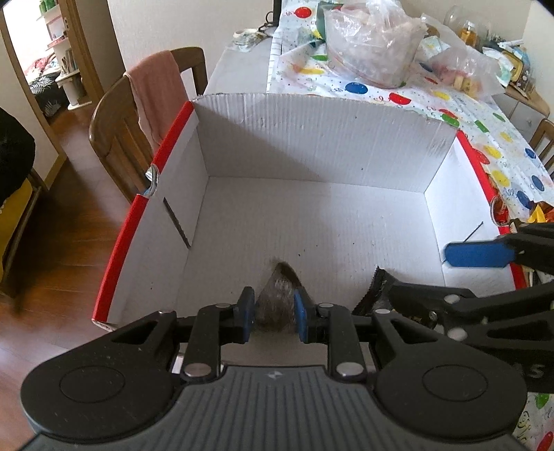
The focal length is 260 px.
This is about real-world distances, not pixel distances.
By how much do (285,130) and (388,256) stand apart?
0.165 m

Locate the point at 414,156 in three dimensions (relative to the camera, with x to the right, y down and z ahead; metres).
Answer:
(0.155, -0.082, 0.248)

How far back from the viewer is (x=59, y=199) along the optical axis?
1282mm

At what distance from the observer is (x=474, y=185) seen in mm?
185

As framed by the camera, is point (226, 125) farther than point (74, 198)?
No

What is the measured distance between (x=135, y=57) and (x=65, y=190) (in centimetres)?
111.3

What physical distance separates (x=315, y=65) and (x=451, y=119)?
31.7 cm

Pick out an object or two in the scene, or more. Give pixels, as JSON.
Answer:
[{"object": "blurred brown packet", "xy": [277, 300]}]

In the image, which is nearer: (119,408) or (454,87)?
(119,408)

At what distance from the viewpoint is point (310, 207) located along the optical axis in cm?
27.9

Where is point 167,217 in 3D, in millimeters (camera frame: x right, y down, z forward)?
(-86, -11, 197)

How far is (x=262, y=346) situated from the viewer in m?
0.204

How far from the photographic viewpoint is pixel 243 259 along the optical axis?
0.814ft

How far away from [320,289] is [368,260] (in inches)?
2.32

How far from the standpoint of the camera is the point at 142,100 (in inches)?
20.11

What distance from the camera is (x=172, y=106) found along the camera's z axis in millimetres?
594

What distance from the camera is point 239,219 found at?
27.2 centimetres

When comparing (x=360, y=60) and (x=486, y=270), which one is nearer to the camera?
(x=486, y=270)
